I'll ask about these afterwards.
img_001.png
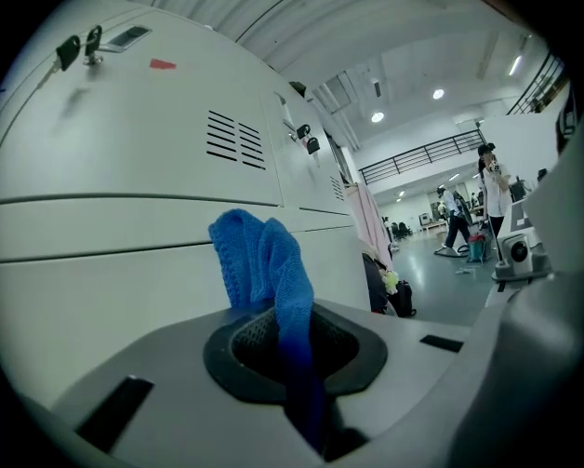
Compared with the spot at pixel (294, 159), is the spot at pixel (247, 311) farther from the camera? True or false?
False

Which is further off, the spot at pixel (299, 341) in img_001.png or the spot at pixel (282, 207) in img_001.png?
My answer is the spot at pixel (282, 207) in img_001.png.

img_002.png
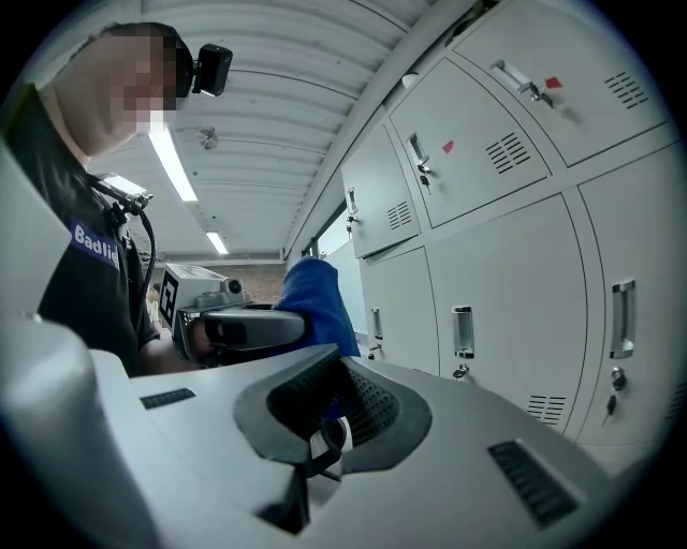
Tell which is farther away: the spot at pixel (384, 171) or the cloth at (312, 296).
The spot at pixel (384, 171) is more distant.

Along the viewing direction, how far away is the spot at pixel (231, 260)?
Somewhere near 378.5 centimeters.

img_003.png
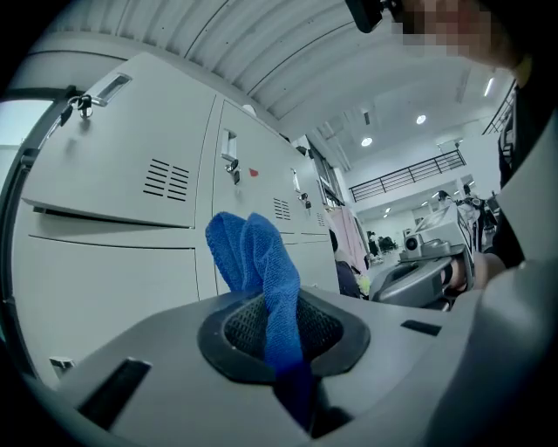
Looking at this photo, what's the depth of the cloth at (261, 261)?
I'd say 9.5 centimeters.

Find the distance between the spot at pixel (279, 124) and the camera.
It's 139.9 centimeters away.

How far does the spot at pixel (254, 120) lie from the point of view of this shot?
The camera is 41.1 centimeters from the spot at pixel (254, 120).

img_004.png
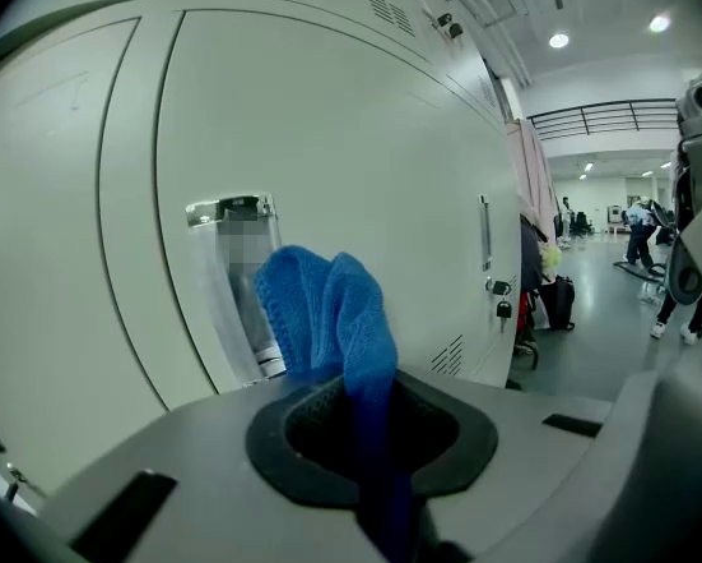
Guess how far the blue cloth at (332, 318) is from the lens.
Somewhere near 9.8 centimeters.

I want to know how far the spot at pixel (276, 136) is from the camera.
Its depth is about 8.6 centimeters.

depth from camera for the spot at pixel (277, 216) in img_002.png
I'd estimate 289.7 centimeters.

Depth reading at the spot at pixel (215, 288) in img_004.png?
8.1 centimeters or so.

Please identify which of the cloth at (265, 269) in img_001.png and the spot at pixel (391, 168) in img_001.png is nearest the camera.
The cloth at (265, 269) in img_001.png.

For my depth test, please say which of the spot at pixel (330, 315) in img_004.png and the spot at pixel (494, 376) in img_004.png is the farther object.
The spot at pixel (494, 376) in img_004.png, it's more distant.

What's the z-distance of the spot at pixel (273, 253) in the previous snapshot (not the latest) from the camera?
Its depth is about 9.6 centimeters.

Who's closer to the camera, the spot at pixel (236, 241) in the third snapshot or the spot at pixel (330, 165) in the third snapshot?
The spot at pixel (236, 241) in the third snapshot is closest.

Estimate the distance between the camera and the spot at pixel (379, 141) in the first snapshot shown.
Roughly 440.1 centimeters.

